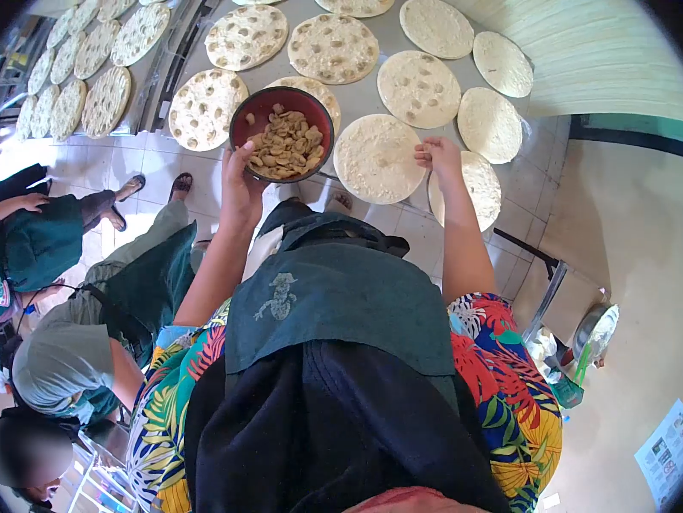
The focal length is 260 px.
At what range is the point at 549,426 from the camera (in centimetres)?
12.0

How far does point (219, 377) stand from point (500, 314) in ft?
1.01

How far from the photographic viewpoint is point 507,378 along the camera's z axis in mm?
168

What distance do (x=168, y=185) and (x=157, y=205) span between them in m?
0.15

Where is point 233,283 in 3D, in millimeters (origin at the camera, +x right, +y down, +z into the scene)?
(-152, 36, 346)

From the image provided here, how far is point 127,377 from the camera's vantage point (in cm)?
30.7

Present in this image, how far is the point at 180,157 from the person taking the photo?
1140mm

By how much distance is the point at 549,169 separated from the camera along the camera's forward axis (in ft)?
4.00

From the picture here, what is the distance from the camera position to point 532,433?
0.398 ft

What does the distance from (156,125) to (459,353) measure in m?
0.76

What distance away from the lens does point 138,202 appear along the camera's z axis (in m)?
1.18

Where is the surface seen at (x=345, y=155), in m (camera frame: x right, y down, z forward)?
(0.009, -0.216, 0.532)

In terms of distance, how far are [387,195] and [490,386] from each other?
1.517 ft

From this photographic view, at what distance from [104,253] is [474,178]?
80.68 inches

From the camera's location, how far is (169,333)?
0.29 meters

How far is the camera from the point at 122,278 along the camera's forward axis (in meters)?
0.51

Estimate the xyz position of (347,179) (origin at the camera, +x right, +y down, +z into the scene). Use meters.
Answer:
(0.012, -0.164, 0.543)

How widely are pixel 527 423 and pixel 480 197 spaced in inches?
21.30
